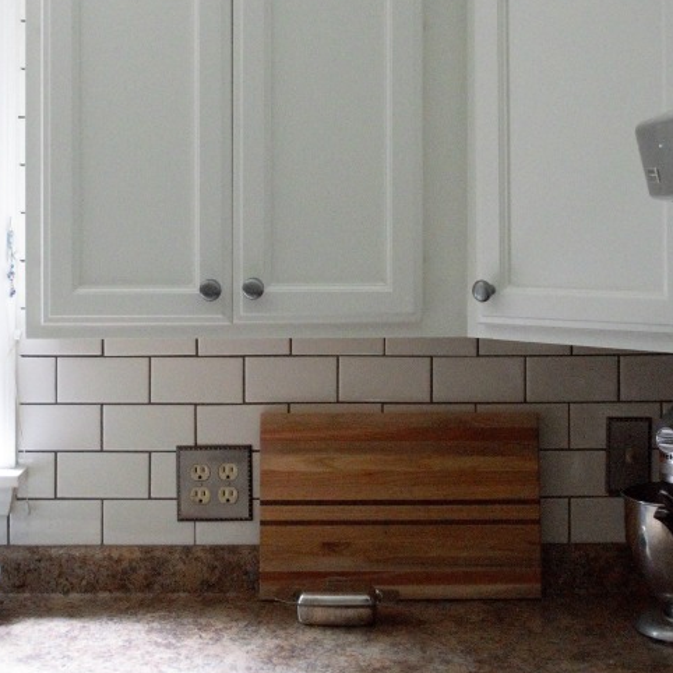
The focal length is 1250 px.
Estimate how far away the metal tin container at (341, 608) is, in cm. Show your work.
Endpoints: (295, 609), (376, 610)
Actual size: about 13.4 cm
Apparent size = sqrt((376 - 295)^2 + (610 - 609)^2) = 81 px
Distance from the camera = focal length * actual size / apparent size = 1250 * 13.4 / 81 = 206.8 cm
